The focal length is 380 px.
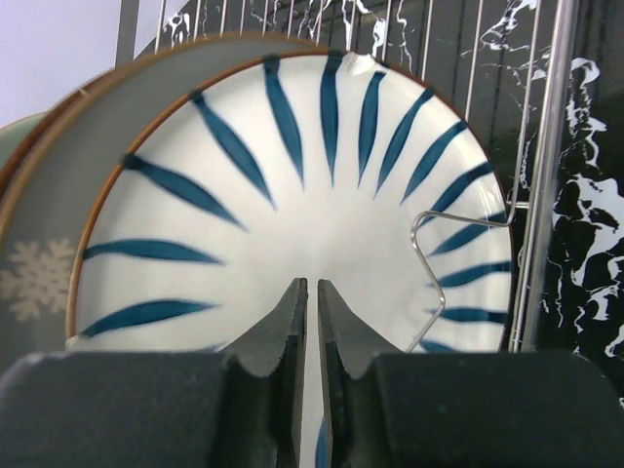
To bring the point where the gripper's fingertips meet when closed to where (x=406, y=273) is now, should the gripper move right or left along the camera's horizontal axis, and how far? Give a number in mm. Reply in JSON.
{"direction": "right", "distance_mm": 44}

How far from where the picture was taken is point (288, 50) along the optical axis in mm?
142

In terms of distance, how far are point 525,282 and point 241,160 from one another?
17.3 centimetres

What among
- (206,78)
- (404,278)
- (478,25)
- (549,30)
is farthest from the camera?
(478,25)

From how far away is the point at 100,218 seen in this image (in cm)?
12.0

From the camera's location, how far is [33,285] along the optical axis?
111mm

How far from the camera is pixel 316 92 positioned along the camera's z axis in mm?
150

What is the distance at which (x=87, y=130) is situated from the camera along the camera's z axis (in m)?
0.12

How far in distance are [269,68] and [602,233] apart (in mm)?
185

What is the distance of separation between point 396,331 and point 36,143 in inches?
6.14

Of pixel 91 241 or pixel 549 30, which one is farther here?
pixel 549 30

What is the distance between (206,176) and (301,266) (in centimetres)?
5.2

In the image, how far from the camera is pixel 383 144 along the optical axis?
16.7 cm

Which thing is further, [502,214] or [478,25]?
[478,25]

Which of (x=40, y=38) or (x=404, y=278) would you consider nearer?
(x=404, y=278)

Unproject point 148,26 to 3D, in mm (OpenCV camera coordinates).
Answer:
(-207, -262, 469)

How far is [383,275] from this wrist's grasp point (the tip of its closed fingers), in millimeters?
41

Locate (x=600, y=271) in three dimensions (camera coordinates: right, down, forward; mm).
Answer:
(147, 17, 195)

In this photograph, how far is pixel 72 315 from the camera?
4.60 inches

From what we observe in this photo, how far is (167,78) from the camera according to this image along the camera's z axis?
126 mm

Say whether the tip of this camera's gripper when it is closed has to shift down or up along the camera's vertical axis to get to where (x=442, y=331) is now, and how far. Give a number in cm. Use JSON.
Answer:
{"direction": "down", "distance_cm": 2.7}

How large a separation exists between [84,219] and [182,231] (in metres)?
0.03

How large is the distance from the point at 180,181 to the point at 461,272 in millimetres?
138

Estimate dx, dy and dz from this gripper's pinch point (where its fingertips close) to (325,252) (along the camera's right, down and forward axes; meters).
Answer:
(0.006, -0.014, 0.013)

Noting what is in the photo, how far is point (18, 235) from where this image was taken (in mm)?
108

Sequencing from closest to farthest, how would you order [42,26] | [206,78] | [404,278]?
[206,78] < [404,278] < [42,26]

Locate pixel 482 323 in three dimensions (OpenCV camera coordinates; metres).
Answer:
(0.085, 0.043, 0.194)
